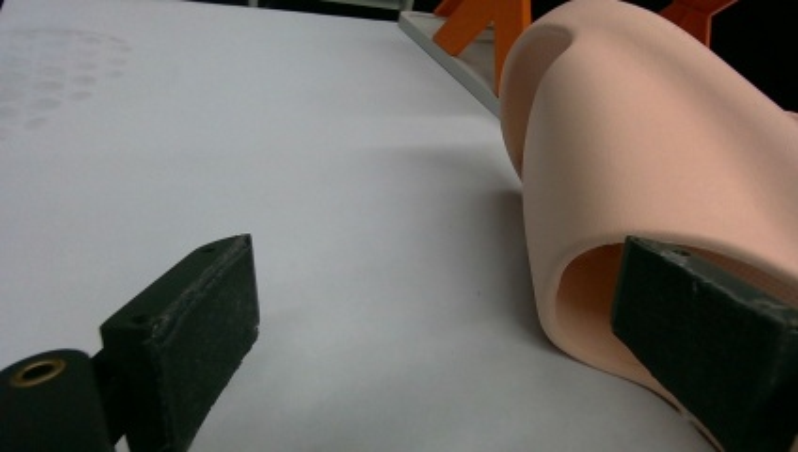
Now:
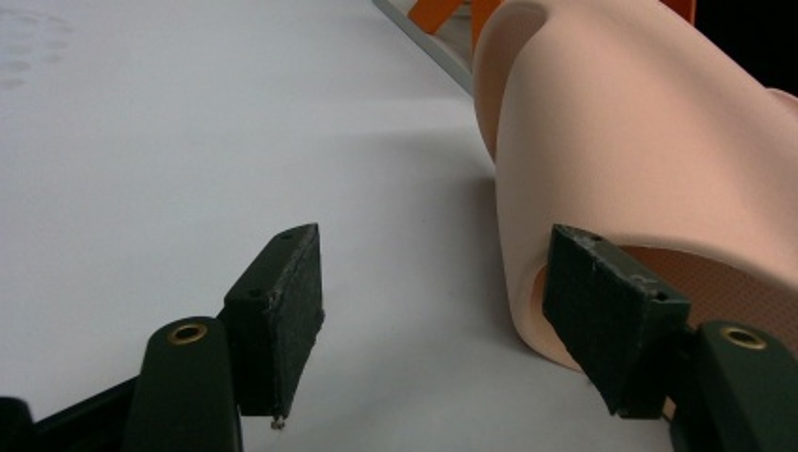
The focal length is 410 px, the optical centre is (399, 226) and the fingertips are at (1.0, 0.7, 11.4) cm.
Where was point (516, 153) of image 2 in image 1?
[542, 163]
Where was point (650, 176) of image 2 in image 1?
[667, 183]
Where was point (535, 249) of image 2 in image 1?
[561, 247]
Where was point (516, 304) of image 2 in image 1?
[542, 301]
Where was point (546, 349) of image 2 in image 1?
[573, 349]
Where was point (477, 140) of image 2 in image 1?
[500, 155]
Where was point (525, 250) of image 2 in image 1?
[551, 251]
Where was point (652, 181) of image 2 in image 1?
[669, 188]
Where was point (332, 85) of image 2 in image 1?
[361, 103]
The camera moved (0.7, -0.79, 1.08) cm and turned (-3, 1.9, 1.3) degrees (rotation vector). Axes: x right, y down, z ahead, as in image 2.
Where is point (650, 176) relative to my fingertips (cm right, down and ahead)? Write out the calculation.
In image 1: (667, 183)
Lens distortion: small
Without the rotation = (667, 183) rotated by (3, -1.9, -1.3) degrees = (649, 156)
Disparity in y = 156 − 176 = -20 px
Pixels from centre = 156 − 226 = -70 px
Depth = (focal length × move down − pixels from centre × move ahead) / disparity = (410 × (-0.79) − (-70) × 1.08) / (-20) = (-323.9 − (-75.6)) / (-20) = -248.3 / (-20) = 12.4 cm
Right of the camera = (x − centre x) × depth / focal length = (650 − 399) × 12.4 / 410 = 7.6 cm
Down from the camera = (y − centre y) × depth / focal length = (176 − 226) × 12.4 / 410 = -1.5 cm
From the fingertips = (right, down, depth) − fingertips = (7.6, -1.5, 12.4) − (1.0, 0.7, 11.4) = (6.6, -2.2, 1.0) cm
Between the fingers? no
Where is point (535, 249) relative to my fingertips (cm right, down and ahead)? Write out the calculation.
In image 1: (561, 247)
Lens distortion: small
Without the rotation = (561, 247) rotated by (3, -1.9, -1.3) degrees = (545, 222)
Disparity in y = 222 − 249 = -27 px
Pixels from centre = 222 − 226 = -4 px
Depth = (focal length × move down − pixels from centre × move ahead) / disparity = (410 × (-0.79) − (-4) × 1.08) / (-27) = (-323.9 − (-4.32)) / (-27) = -319.58 / (-27) = 11.8 cm
Right of the camera = (x − centre x) × depth / focal length = (535 − 399) × 11.8 / 410 = 3.9 cm
Down from the camera = (y − centre y) × depth / focal length = (249 − 226) × 11.8 / 410 = 0.7 cm
From the fingertips = (right, down, depth) − fingertips = (3.9, 0.7, 11.8) − (1.0, 0.7, 11.4) = (2.9, 0.0, 0.4) cm
Between the fingers? maybe
